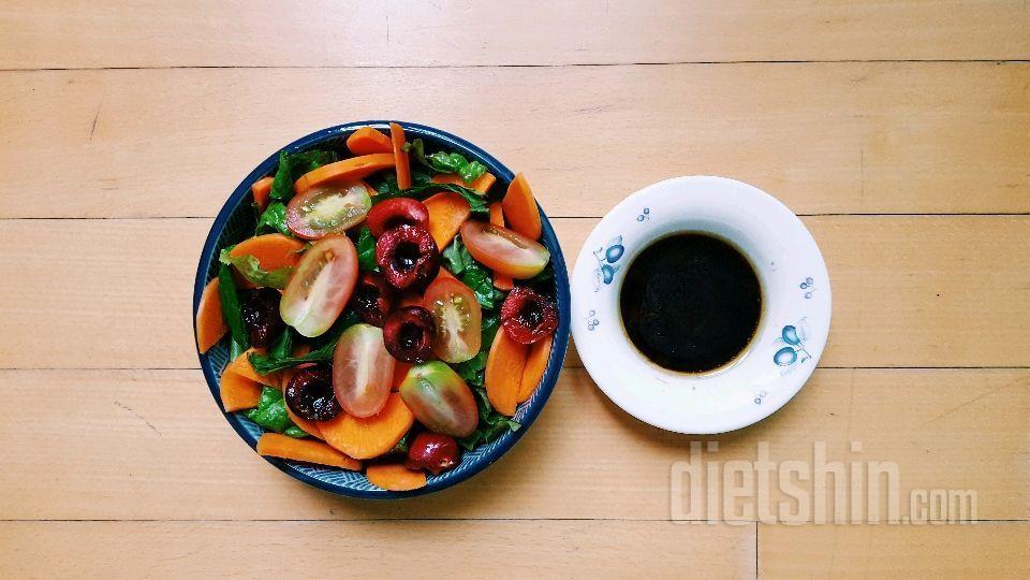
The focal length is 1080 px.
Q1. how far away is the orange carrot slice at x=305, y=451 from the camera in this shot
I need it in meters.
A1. about 0.433 meters

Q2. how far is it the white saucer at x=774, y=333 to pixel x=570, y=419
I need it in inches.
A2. about 3.9 inches

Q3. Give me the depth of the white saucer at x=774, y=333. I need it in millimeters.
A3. about 465 millimeters

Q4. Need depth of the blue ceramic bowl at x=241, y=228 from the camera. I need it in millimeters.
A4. about 437 millimeters

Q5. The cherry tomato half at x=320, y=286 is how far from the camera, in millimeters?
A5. about 418 millimeters

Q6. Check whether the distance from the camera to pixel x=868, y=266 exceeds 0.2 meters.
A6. yes

